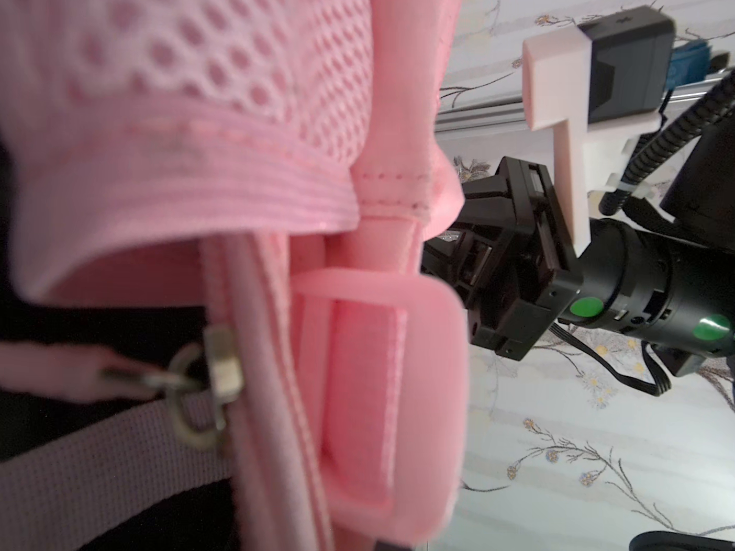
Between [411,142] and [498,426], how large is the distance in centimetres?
80.9

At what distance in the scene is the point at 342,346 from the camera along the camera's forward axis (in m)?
0.07

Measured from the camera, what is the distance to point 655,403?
26.67 inches

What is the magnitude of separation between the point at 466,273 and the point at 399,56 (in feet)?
0.53

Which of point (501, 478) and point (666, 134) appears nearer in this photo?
point (666, 134)

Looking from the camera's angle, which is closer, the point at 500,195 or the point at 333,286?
the point at 333,286

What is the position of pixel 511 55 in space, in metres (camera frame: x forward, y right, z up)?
(0.586, 0.235, 0.340)

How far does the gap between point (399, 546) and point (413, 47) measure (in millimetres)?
90

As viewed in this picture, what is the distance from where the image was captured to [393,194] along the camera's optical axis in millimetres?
71

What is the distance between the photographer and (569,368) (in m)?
0.72

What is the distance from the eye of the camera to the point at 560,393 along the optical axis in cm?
72.9

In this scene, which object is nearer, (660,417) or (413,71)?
(413,71)

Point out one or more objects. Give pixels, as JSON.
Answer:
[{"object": "close backpack", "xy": [209, 166]}]

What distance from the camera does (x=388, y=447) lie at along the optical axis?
6.5 cm

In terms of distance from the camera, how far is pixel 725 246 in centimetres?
18.8

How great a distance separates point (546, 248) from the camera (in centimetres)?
18.2

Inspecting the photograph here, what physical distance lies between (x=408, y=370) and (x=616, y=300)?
0.18 meters

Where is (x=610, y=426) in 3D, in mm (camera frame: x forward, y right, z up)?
(701, 443, -258)
